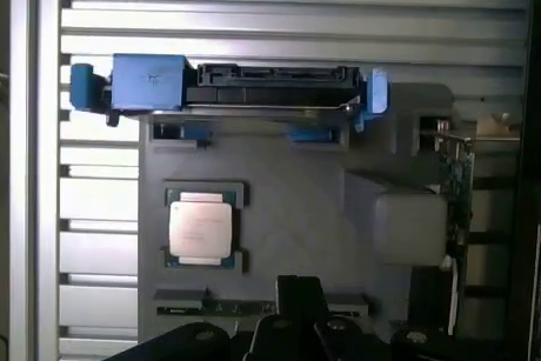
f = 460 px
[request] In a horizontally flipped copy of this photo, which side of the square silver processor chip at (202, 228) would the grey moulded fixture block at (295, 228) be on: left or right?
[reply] left
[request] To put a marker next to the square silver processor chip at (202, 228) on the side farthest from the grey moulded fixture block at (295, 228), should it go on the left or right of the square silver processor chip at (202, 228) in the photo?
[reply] left
